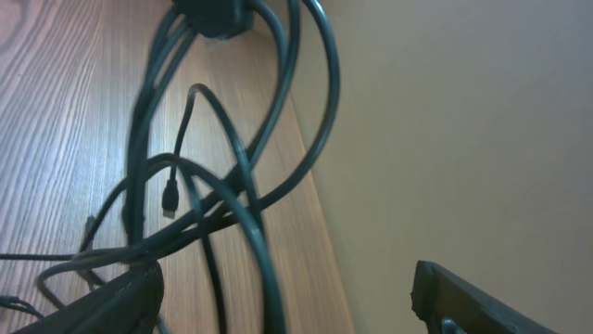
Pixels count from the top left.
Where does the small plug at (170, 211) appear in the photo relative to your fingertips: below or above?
The small plug at (170, 211) appears above the fingertips in the photo.

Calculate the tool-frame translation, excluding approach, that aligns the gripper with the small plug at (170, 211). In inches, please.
The gripper should go 8.0 in to the left and 7.8 in down.

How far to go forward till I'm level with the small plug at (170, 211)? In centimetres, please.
33.8 cm along the approach axis.

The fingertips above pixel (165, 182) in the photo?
No.

